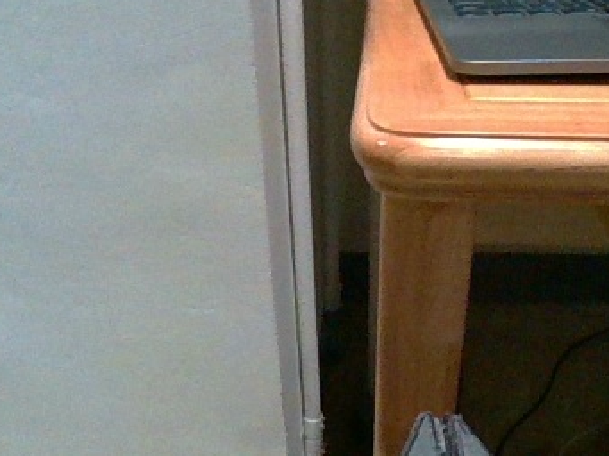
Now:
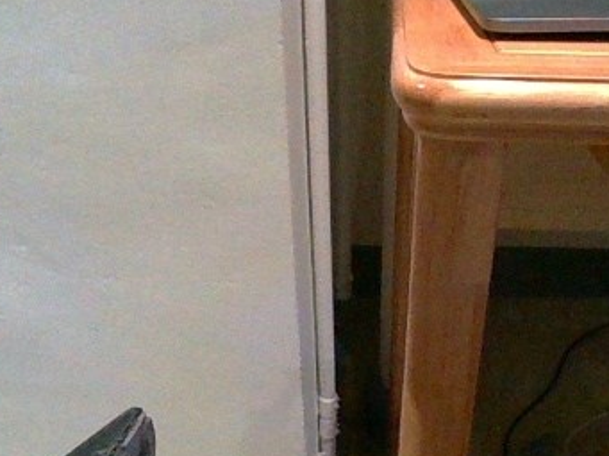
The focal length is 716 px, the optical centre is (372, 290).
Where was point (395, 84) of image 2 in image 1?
[355, 138]
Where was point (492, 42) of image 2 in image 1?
[462, 85]
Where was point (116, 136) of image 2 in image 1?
[84, 161]
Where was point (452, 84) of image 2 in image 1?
[415, 142]
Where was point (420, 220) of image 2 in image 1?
[386, 279]
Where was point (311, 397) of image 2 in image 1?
[295, 419]
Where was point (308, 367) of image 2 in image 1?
[289, 391]
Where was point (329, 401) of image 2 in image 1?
[314, 421]
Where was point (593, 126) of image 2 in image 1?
[569, 186]
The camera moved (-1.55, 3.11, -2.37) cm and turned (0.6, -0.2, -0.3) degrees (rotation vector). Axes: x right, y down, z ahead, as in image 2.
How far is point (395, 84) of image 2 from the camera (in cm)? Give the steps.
Match in image 1: (355, 138)
Lens distortion: small
Corrected for the turn = (355, 138) rotated by (-0.6, 0.2, 0.3) degrees = (358, 146)
Disparity in y = 146 - 84 = 62 px
Pixels from centre = 146 - 290 = -144 px
Depth = (focal length * move down - pixels from centre * move ahead) / disparity = (716 * 3.11 - (-144) * (-2.37)) / 62 = (2226.76 - 341.28) / 62 = 1885.48 / 62 = 30.4 cm
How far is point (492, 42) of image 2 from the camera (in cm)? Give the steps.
Match in image 1: (462, 85)
Lens distortion: small
Corrected for the turn = (462, 85) rotated by (-0.6, 0.2, 0.3) degrees = (465, 93)
Disparity in y = 93 - 42 = 51 px
Pixels from centre = 93 - 290 = -197 px
Depth = (focal length * move down - pixels from centre * move ahead) / disparity = (716 * 3.11 - (-197) * (-2.37)) / 51 = (2226.76 - 466.89) / 51 = 1759.87 / 51 = 34.5 cm
